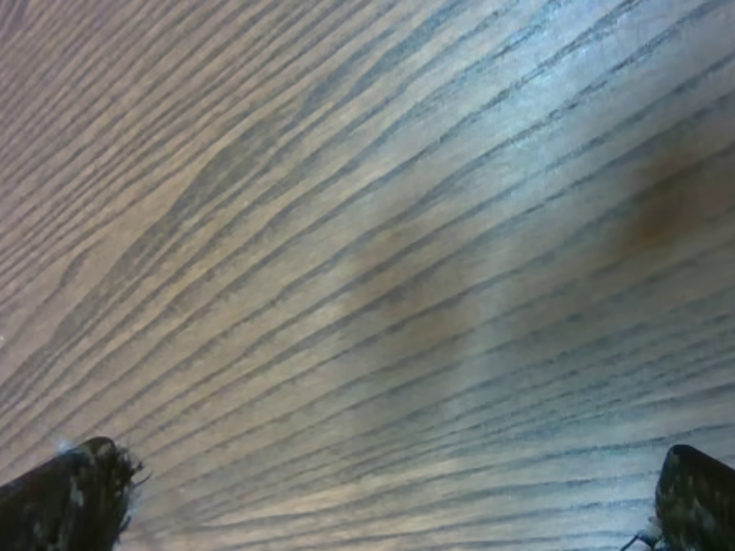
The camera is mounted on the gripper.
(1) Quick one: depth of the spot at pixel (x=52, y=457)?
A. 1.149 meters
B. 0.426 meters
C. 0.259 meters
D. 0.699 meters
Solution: C. 0.259 meters
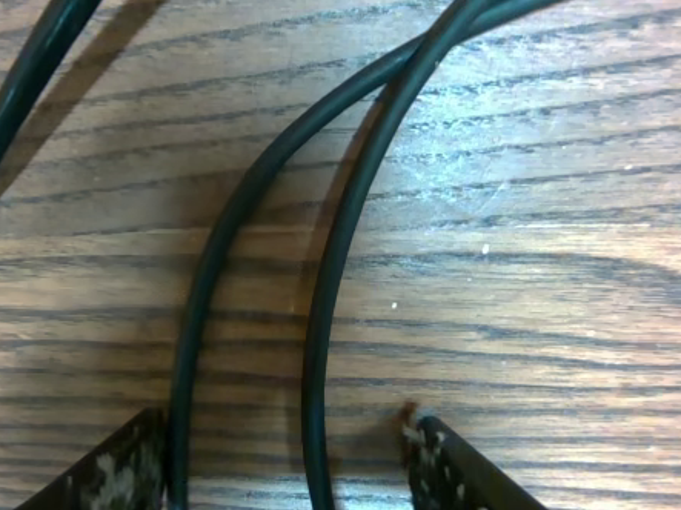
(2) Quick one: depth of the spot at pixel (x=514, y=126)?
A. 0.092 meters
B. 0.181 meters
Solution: A. 0.092 meters
